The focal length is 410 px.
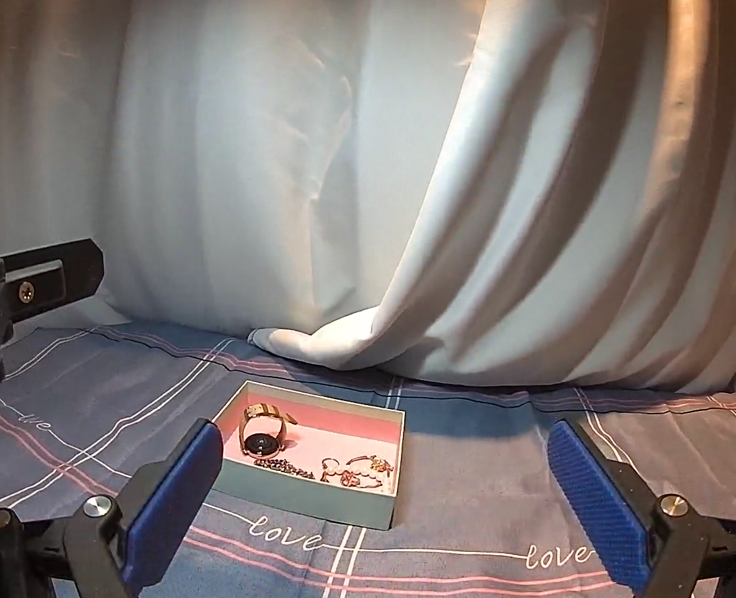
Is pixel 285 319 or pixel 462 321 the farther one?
pixel 285 319

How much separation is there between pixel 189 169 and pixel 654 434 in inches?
30.44

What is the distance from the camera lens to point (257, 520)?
0.320 meters

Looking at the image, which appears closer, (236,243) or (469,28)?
(469,28)

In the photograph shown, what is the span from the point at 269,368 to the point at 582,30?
62.4 centimetres

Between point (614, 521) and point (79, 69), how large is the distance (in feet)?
2.495

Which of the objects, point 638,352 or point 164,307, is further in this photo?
point 164,307

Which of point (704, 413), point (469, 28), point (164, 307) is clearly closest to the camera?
point (469, 28)

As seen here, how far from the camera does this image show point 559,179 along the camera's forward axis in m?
0.394

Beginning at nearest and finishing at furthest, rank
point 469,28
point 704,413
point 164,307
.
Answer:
point 469,28
point 704,413
point 164,307

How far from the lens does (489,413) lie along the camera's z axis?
1.740ft

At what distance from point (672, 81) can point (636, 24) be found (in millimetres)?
90

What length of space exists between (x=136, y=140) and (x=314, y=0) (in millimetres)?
324

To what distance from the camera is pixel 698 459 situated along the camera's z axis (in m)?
0.383

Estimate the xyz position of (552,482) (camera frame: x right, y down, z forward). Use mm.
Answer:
(206, 206, 388)

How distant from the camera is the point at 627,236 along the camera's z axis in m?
0.424

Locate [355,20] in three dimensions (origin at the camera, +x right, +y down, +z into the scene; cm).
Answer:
(-2.0, -36.7, 44.4)

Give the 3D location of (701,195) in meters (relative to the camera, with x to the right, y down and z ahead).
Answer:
(0.486, -0.153, 0.430)

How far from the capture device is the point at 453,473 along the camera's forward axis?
0.415m

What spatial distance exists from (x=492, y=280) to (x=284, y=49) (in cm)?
40.2

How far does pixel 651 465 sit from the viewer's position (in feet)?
1.270

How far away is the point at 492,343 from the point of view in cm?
50.9

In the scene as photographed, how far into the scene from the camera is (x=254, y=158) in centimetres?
51.7
